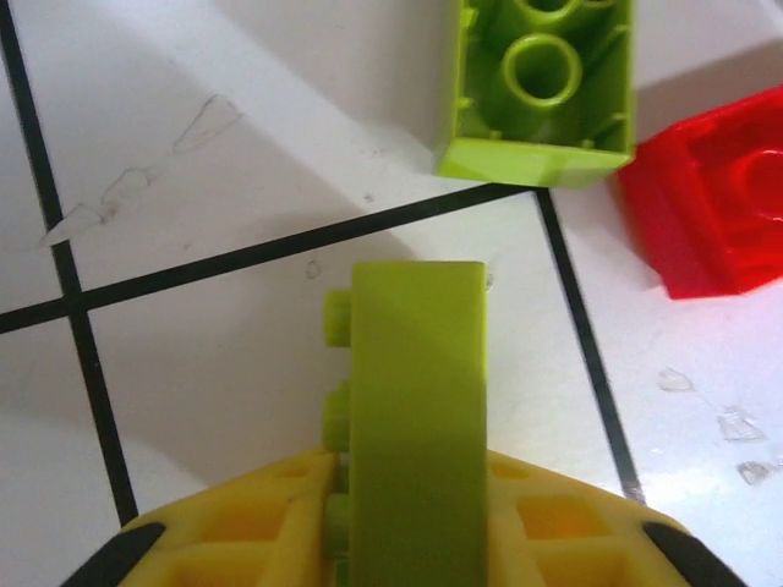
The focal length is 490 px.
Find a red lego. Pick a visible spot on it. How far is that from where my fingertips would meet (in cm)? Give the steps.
Where the fingertips would meet: pixel (396, 472), depth: about 9.4 cm
Red lego: pixel (702, 184), depth: about 8.4 cm
Ahead = object depth - fingertip depth = 8.4 - 9.4 = -1.0 cm
Right of the fingertips: about 5.4 cm
Down from the fingertips: about -5.4 cm
Distance = sqrt(ahead^2 + right^2 + down^2) = sqrt((-1.0)^2 + 5.4^2 + (-5.4)^2) = 7.7 cm
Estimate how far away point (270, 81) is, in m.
0.10
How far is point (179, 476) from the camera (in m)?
0.10
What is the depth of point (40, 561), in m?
0.09
